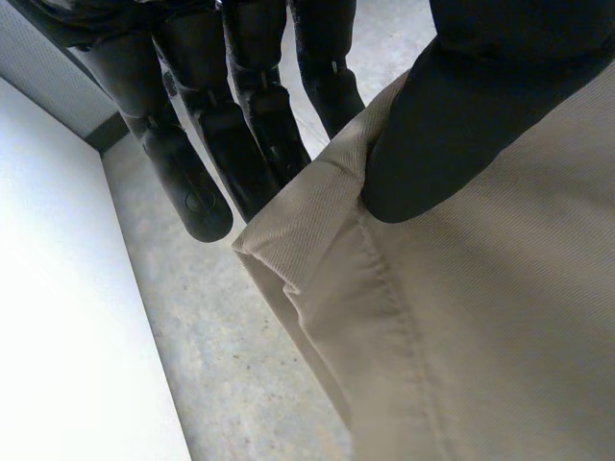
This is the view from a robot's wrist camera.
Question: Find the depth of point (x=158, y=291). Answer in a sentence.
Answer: The depth is 34.1 inches.

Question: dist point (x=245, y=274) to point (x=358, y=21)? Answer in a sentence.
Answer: I'd say 31.2 inches.

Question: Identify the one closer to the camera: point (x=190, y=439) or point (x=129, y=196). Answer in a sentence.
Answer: Point (x=190, y=439) is closest.

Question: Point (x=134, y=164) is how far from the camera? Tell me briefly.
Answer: 45.5 inches from the camera.

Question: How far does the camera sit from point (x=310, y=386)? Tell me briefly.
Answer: Estimated at 24.5 inches.

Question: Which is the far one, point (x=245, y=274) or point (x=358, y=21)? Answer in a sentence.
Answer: Point (x=358, y=21) is farther.

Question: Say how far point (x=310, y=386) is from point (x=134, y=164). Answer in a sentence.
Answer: They're about 35.1 inches apart.

